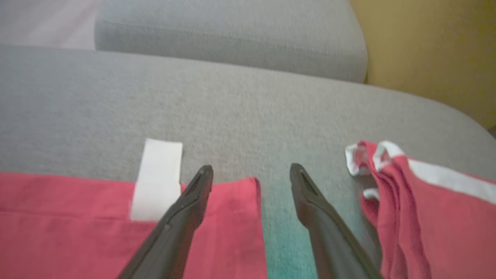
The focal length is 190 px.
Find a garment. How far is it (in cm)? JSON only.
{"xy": [71, 237], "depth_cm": 9.6}
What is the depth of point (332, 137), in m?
0.179
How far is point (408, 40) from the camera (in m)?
0.320
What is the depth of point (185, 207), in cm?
7.6
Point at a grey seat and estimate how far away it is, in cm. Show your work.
Pixel: (295, 36)
Endpoints: (100, 9), (364, 42)
Span in pixels = sqrt((364 - 100)**2 + (42 - 9)**2) = 266 px
Real span ~ 50.6 cm
Distance from the camera = focal length * real span / span in pixels = 190 * 50.6 / 266 = 36.1 cm
